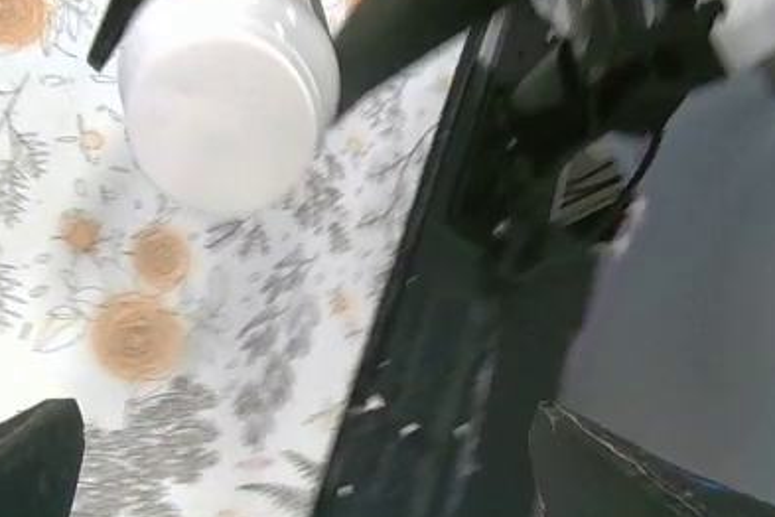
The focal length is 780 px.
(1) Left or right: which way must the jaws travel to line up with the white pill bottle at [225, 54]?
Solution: Left
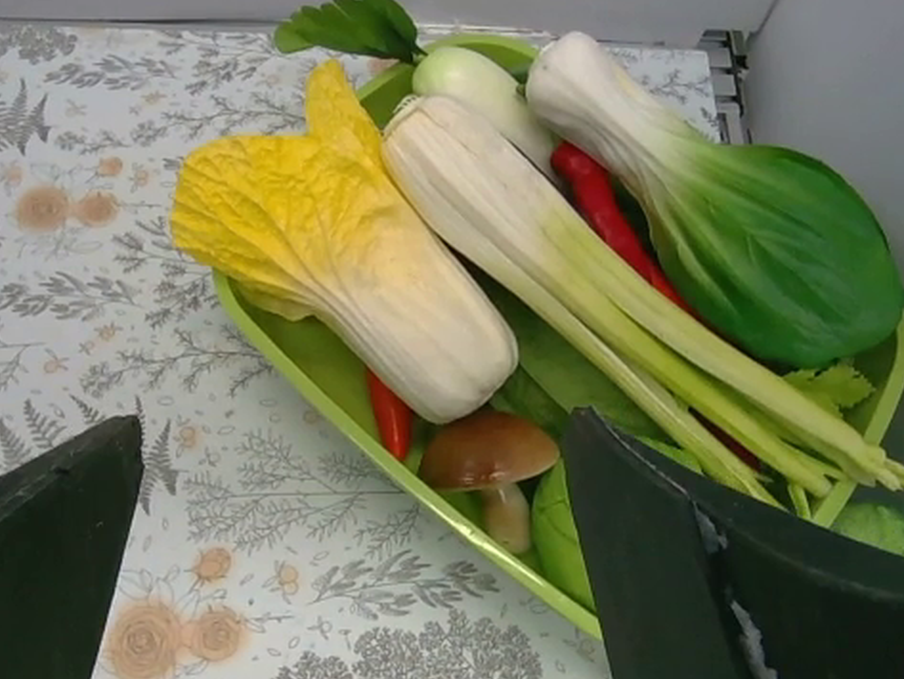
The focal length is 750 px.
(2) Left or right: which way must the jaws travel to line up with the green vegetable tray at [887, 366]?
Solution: Right
